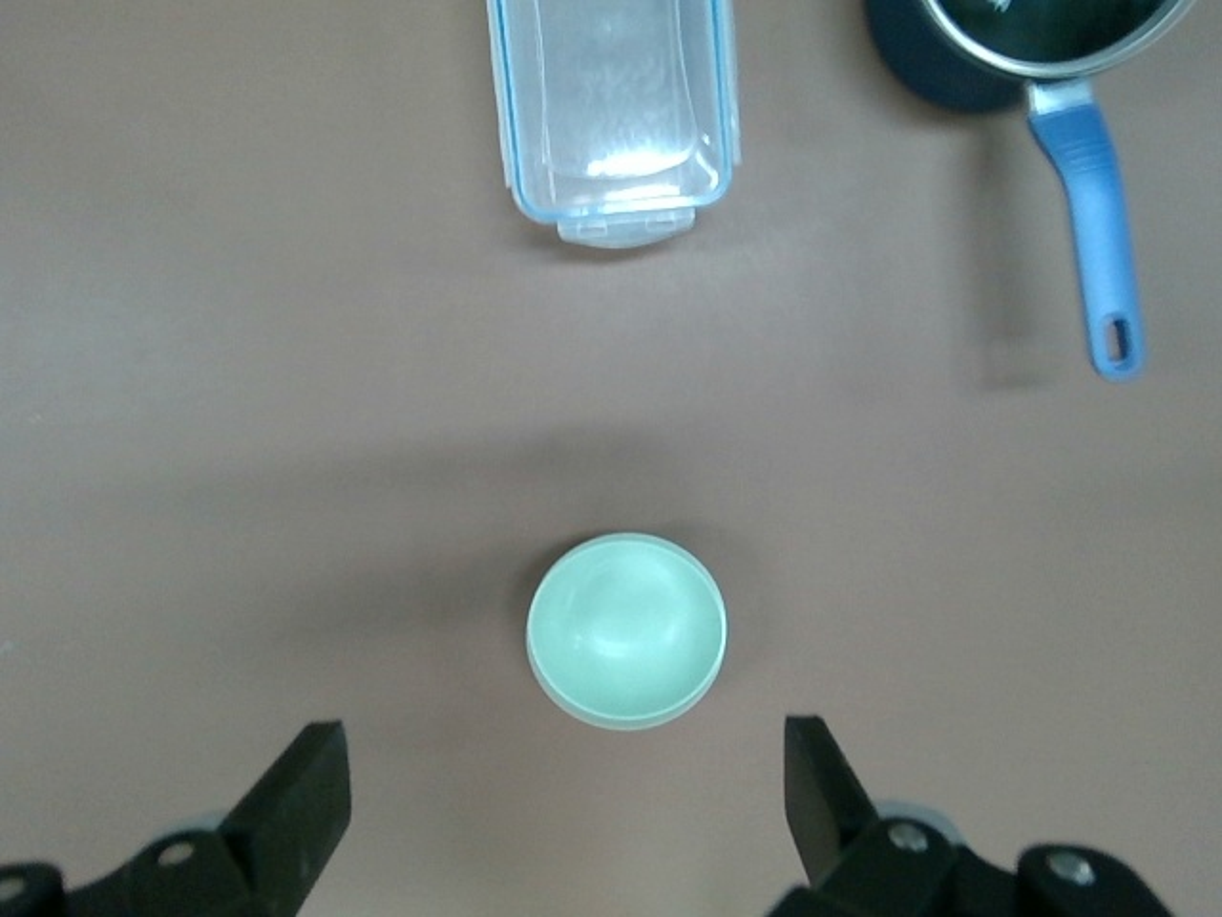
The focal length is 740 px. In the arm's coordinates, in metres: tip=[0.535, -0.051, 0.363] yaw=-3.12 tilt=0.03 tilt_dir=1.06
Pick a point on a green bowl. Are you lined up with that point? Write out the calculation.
Green bowl: pixel (625, 625)
Spot straight below the gripper: (603, 471)
Offset right in the image ~ 0.015 m
Offset up in the image ~ -0.114 m
Image right, in the arm's axes = (cos(yaw), sin(yaw)) = (cos(-3.12), sin(-3.12)) = (-1.000, -0.022)
Image up, in the arm's axes = (-sin(yaw), cos(yaw)) = (0.022, -1.000)
Move = offset right * image right + offset up * image up = 0.015 * (-1.000, -0.022) + (-0.114) * (0.022, -1.000) = (-0.018, 0.114) m
New position = tip + move = (0.535, -0.051) + (-0.018, 0.114) = (0.517, 0.063) m
Distance to move = sqrt((-0.018)**2 + 0.114**2) = 0.115 m
Lined up (within 0.02 m)? 0.115 >= 0.02, so no
